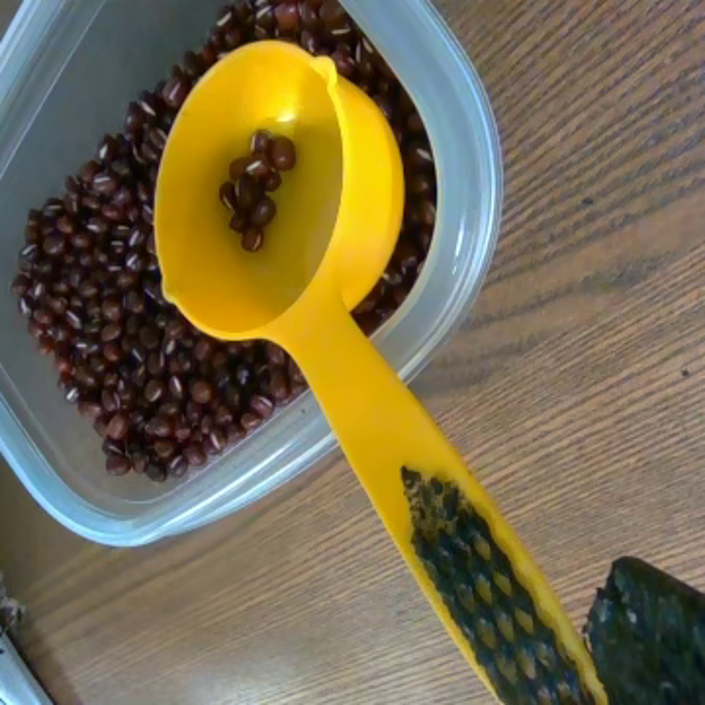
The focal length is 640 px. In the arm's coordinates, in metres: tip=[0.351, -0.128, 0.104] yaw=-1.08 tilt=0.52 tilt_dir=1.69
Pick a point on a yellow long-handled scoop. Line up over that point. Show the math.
Yellow long-handled scoop: at (441, 508)
Going straight down, the gripper lands at: (373, 506)
Error right in the picture: about 0.014 m
Error up in the picture: about 0.004 m
Picture right, in the arm's axes = (cos(yaw), sin(yaw)) = (cos(-1.08), sin(-1.08)) = (0.471, -0.882)
Picture up, in the arm's axes = (-sin(yaw), cos(yaw)) = (0.882, 0.471)
Move = error right * picture right + error up * picture up = 0.014 * (0.471, -0.882) + 0.004 * (0.882, 0.471) = (0.010, -0.010) m
Goal = tip + move = (0.351, -0.128) + (0.010, -0.010) = (0.361, -0.138) m
Distance to move = sqrt(0.010^2 + (-0.010)^2) = 0.014 m
Lined up before moving (within 0.02 m)? 0.014 < 0.02, so yes
